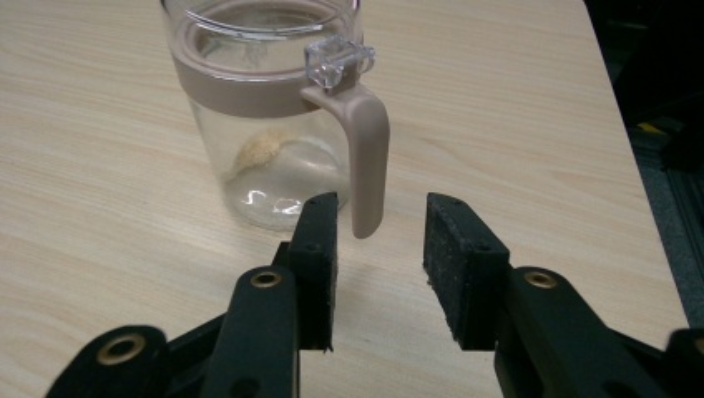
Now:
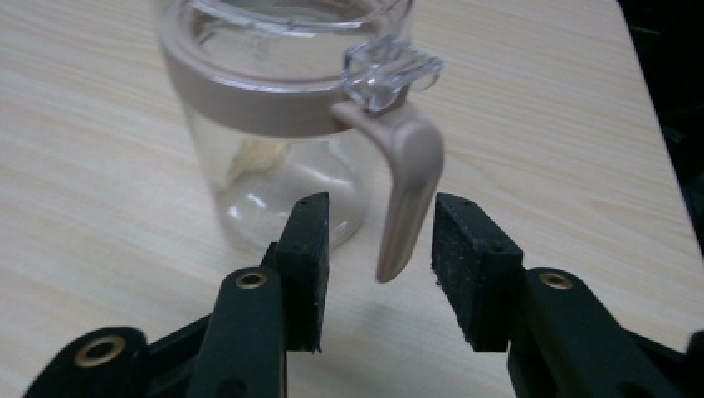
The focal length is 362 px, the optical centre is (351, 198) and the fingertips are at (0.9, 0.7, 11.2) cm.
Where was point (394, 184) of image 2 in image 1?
[349, 146]
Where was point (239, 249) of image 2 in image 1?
[243, 226]
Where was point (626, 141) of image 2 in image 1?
[586, 120]
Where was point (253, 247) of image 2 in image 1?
[254, 224]
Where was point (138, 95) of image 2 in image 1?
[155, 111]
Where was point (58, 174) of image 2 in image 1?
[93, 177]
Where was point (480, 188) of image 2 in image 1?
[451, 167]
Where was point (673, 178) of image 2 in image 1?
[629, 148]
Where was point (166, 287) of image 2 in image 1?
[187, 258]
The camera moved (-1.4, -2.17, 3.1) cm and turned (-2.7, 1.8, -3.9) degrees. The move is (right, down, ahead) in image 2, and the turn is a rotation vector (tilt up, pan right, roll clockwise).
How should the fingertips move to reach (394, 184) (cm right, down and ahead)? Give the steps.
In image 1: (349, 146)
Lens distortion: small
Corrected for the turn = (349, 146) rotated by (2.7, -1.8, 3.9) degrees = (342, 128)
Shift in y = 128 - 184 = -56 px
Pixels from centre = 128 - 198 = -70 px
Depth = (focal length * move down - pixels from centre * move ahead) / shift = (362 * (-2.17) - (-70) * 3.1) / (-56) = (-785.54 - (-217)) / (-56) = -568.54 / (-56) = 10.2 cm
Right of the camera = (x - centre x) * depth / focal length = (394 - 351) * 10.2 / 362 = 1.2 cm
Down from the camera = (y - centre y) * depth / focal length = (184 - 198) * 10.2 / 362 = -0.4 cm
From the fingertips = (right, down, depth) - fingertips = (1.2, -0.4, 10.2) - (0.9, 0.7, 11.2) = (0.3, -1.1, -1.0) cm
Between the fingers? maybe
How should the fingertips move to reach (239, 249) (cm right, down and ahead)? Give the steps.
In image 1: (243, 226)
Lens distortion: small
Corrected for the turn = (243, 226) rotated by (2.7, -1.8, 3.9) degrees = (230, 201)
Shift in y = 201 - 249 = -48 px
Pixels from centre = 201 - 198 = 3 px
Depth = (focal length * move down - pixels from centre * move ahead) / shift = (362 * (-2.17) - 3 * 3.1) / (-48) = (-785.54 - 9.3) / (-48) = -794.84 / (-48) = 16.6 cm
Right of the camera = (x - centre x) * depth / focal length = (239 - 351) * 16.6 / 362 = -5.1 cm
Down from the camera = (y - centre y) * depth / focal length = (249 - 198) * 16.6 / 362 = 2.3 cm
From the fingertips = (right, down, depth) - fingertips = (-5.1, 2.3, 16.6) - (0.9, 0.7, 11.2) = (-6.0, 1.6, 5.4) cm
Between the fingers? no
